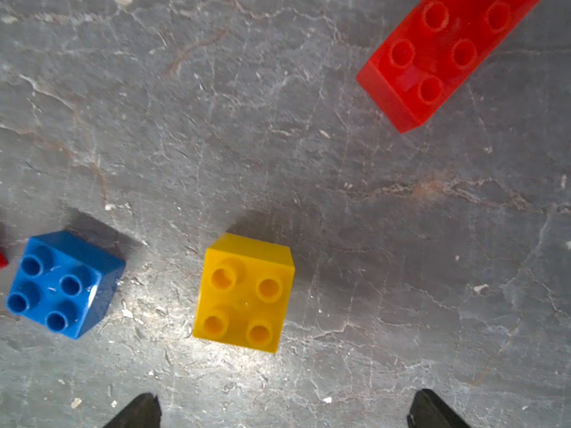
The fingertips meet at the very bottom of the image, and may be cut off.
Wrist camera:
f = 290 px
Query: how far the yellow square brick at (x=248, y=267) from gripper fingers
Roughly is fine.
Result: 2 in.
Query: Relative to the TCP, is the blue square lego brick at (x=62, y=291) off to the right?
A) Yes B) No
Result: B) No
